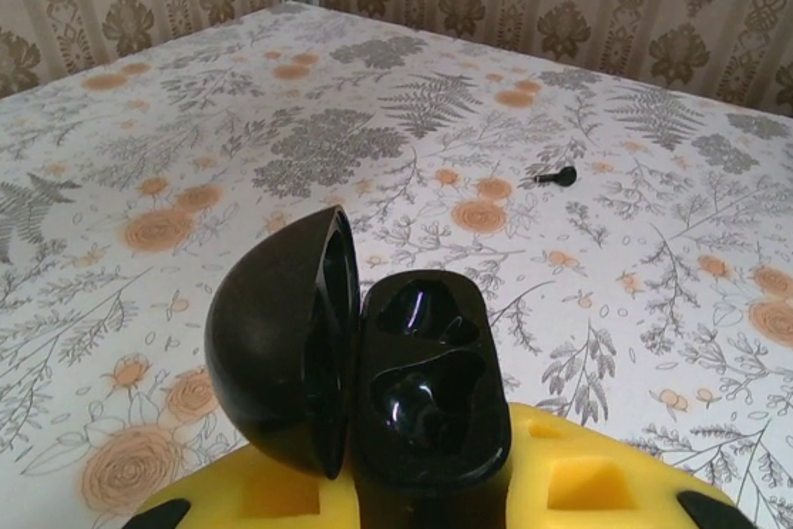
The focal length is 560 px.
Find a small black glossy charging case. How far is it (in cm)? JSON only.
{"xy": [399, 375], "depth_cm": 7.6}
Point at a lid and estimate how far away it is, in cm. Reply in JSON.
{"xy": [285, 307], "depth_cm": 6.6}
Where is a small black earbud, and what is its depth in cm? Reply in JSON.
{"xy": [567, 176], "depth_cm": 43.8}
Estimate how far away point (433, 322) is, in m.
0.093
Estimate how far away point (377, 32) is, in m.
0.716
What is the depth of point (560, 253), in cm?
37.5
